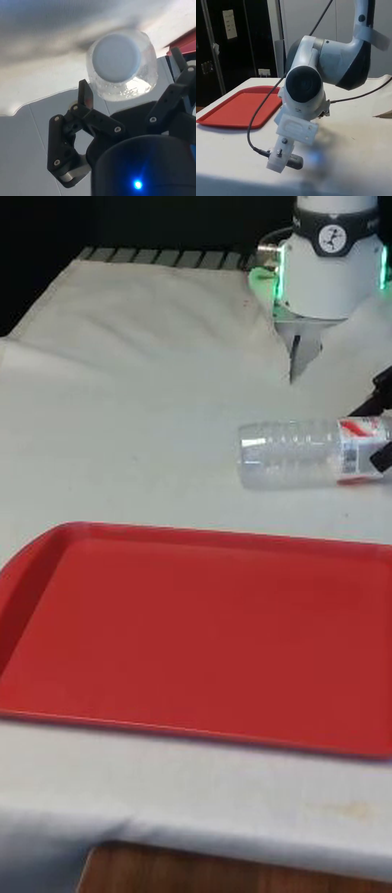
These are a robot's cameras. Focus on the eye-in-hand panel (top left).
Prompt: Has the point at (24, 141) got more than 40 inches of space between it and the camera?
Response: yes

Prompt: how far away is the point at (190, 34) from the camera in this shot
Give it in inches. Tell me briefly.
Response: About 17 inches from the camera.

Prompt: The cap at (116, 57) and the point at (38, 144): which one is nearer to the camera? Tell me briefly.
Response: Going with the cap at (116, 57).

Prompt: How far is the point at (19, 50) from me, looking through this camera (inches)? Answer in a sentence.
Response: Its depth is about 7 inches.

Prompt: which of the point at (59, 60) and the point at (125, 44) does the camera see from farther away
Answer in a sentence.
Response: The point at (59, 60) is the farther one.

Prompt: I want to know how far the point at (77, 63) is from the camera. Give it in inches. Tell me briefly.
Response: 13 inches, roughly.

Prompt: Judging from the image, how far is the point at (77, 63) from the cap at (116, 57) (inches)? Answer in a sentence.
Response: I'd say 7 inches.

